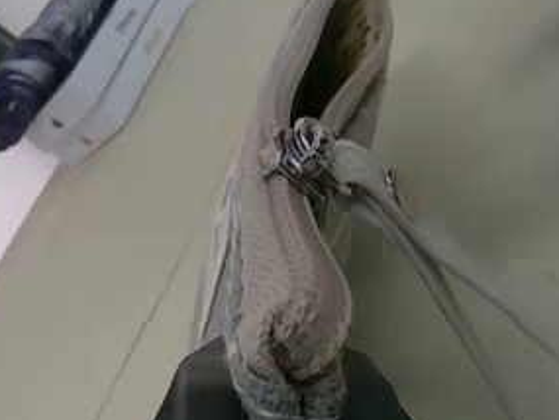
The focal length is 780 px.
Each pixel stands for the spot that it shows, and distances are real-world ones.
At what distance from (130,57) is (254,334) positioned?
549mm

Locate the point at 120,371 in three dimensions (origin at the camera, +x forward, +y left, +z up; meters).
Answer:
(0.314, 0.066, -0.067)

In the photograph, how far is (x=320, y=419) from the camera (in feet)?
0.229

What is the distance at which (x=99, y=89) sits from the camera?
1.871 feet

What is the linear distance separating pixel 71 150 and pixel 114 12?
0.110 meters

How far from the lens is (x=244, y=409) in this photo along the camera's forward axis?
0.231 ft

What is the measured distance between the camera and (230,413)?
7.0cm

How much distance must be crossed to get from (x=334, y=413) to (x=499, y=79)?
169mm

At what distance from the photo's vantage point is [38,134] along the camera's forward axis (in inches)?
23.42

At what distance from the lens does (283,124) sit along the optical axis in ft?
0.352

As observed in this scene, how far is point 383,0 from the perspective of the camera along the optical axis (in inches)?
6.06

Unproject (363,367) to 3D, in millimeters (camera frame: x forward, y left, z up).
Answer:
(78, -8, -16)

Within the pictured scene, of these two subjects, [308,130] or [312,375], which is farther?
[308,130]

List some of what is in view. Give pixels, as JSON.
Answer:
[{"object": "loop strap", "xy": [508, 350]}]

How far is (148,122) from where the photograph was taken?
0.529 m

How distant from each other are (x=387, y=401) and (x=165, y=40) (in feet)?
1.886
